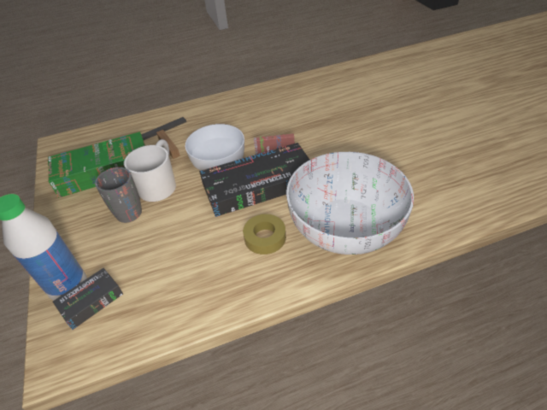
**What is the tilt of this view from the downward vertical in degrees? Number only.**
44

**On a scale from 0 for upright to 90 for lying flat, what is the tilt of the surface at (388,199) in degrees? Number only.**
38

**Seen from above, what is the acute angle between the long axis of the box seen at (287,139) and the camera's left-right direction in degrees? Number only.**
5

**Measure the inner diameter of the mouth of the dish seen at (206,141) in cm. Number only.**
10.4

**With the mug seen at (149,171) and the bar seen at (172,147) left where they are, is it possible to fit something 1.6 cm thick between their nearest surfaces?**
no

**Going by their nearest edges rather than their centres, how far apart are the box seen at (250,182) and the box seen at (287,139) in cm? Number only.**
1.2

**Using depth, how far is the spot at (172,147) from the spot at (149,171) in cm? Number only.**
12.9

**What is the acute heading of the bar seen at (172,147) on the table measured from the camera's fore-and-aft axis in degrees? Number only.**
28

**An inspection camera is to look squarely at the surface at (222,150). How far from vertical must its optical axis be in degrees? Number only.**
0

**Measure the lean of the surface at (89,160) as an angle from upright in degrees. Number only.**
90

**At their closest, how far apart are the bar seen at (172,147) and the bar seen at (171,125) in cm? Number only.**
1.7

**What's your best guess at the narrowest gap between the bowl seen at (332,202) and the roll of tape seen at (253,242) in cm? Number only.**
1.9

